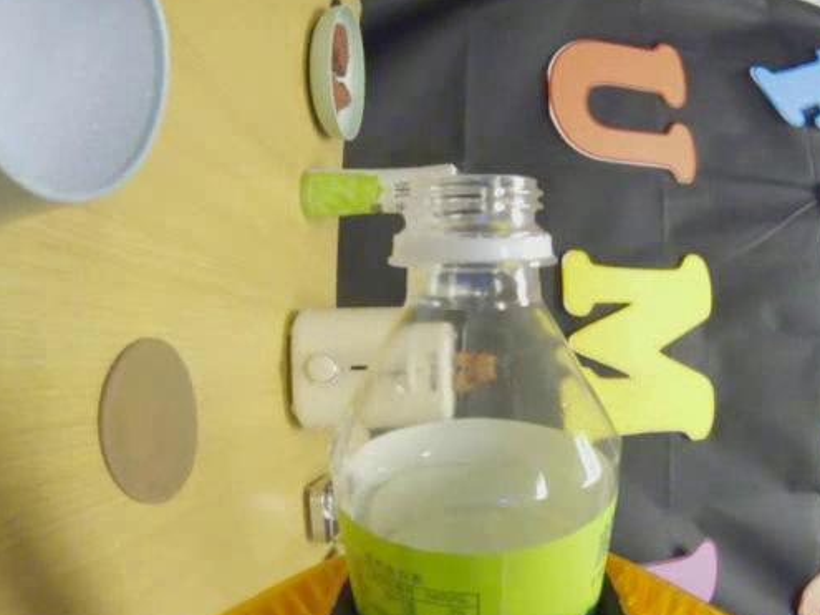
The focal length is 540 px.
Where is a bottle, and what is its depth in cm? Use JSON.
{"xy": [474, 448], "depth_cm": 9.5}
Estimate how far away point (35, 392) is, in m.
0.197
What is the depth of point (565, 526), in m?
0.094
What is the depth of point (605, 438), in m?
0.105
